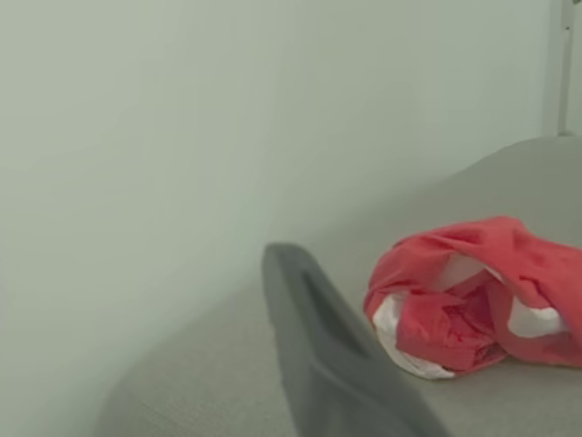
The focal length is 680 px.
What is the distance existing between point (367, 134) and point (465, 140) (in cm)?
42.2

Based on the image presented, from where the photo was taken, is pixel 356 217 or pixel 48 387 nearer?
pixel 48 387

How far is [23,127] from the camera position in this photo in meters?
0.642

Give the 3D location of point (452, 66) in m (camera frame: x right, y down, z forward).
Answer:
(0.307, -0.295, 1.406)

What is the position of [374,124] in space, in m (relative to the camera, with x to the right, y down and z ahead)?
(0.139, -0.159, 1.211)

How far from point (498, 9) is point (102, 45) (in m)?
1.055

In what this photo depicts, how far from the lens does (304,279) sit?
0.333 ft

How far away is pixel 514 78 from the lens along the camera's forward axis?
1694mm

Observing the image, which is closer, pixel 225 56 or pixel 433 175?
pixel 225 56

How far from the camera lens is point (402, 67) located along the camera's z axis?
1.242m

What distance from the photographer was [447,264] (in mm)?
548

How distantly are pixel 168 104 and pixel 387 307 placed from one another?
0.376 m

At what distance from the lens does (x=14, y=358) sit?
0.688 meters

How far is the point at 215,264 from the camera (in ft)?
3.065

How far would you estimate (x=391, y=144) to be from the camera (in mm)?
1273

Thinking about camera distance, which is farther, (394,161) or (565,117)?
(565,117)

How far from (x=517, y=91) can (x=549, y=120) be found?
10.4cm
